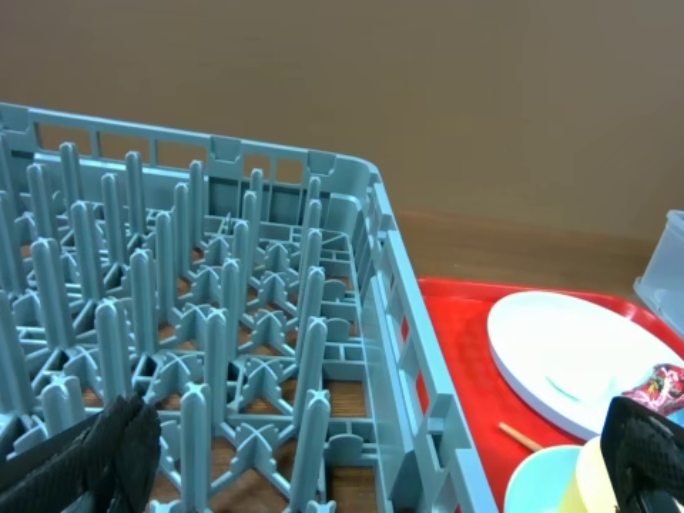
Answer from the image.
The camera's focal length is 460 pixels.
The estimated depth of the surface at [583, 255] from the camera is 0.604 m.
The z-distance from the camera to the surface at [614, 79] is 0.564 m.
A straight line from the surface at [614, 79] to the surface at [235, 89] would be 0.474 m long.
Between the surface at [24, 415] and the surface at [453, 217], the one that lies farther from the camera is the surface at [453, 217].
